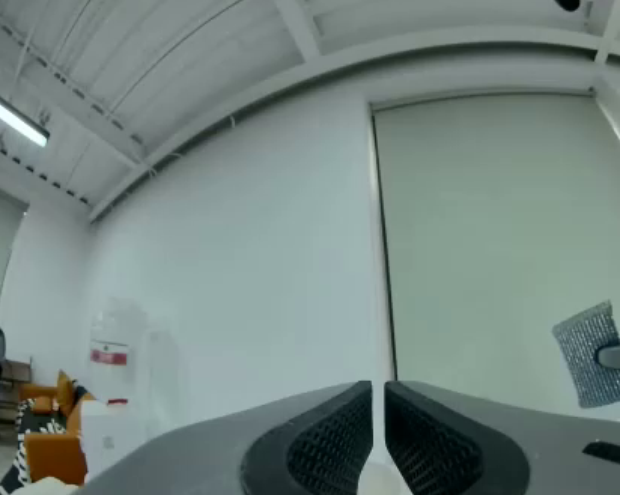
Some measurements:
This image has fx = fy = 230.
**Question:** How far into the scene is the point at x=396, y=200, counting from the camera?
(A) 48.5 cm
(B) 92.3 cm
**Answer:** B

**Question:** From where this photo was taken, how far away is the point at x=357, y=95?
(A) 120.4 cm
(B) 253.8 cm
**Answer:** A

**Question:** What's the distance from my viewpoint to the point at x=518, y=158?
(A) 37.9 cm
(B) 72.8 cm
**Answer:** B

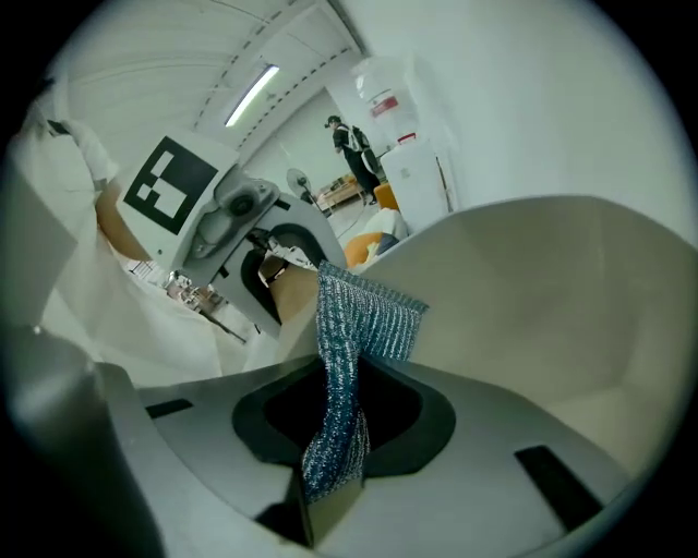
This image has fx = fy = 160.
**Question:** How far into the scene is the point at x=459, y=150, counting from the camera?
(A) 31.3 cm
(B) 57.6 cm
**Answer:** B

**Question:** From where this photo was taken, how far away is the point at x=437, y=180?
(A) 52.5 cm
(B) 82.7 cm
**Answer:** B

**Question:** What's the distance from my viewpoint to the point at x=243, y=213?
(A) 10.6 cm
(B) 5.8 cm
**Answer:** A

